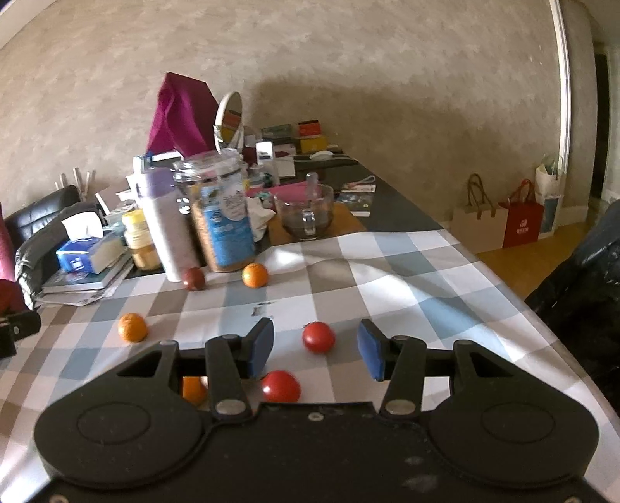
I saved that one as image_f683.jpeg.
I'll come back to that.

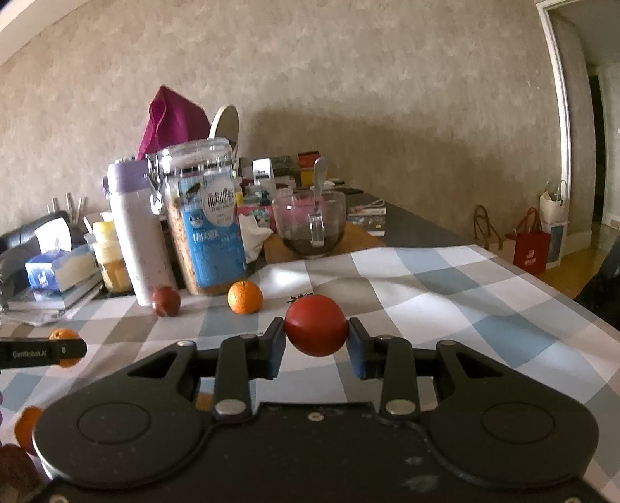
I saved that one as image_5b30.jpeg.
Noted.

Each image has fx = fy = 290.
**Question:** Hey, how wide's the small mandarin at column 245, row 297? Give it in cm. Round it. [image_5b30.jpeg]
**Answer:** 4

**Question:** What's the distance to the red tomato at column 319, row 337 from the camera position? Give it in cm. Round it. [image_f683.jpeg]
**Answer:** 29

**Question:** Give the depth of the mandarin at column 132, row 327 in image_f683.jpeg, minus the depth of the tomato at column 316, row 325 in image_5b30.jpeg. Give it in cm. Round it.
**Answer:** 19

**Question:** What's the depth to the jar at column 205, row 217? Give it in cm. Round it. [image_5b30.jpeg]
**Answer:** 32

